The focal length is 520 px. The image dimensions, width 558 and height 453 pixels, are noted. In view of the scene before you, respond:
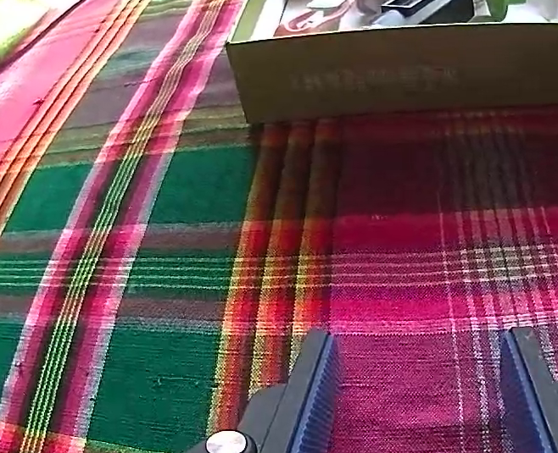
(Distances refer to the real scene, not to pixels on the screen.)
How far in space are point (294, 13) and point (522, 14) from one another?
0.383 ft

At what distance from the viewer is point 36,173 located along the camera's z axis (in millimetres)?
221

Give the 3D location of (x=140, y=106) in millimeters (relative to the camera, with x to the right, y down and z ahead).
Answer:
(-66, -54, 234)

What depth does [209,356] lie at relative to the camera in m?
0.140

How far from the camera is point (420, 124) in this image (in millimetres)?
181

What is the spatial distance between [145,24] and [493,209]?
0.797ft

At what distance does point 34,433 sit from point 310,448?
3.77 inches

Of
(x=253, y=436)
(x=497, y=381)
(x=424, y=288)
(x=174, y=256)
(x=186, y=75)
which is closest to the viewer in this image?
(x=253, y=436)

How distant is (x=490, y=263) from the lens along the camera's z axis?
0.449ft

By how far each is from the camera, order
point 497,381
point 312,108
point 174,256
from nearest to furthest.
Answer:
point 497,381 → point 174,256 → point 312,108

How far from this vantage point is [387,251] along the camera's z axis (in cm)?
14.9

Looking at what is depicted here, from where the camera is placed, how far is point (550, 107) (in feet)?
0.566

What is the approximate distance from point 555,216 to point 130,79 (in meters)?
0.210

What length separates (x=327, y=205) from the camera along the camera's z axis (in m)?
0.166

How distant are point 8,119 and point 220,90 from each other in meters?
0.136

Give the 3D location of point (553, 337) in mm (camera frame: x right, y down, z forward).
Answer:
(68, 29, 117)

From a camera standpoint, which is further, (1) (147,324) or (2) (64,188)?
(2) (64,188)

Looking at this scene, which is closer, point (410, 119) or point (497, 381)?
point (497, 381)

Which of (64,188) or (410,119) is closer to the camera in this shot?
(410,119)

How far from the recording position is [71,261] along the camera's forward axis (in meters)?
0.178

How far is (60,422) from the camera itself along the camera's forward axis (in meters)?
0.136

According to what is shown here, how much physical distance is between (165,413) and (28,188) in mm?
133

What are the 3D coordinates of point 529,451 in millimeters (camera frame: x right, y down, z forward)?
(42, 40, 78)
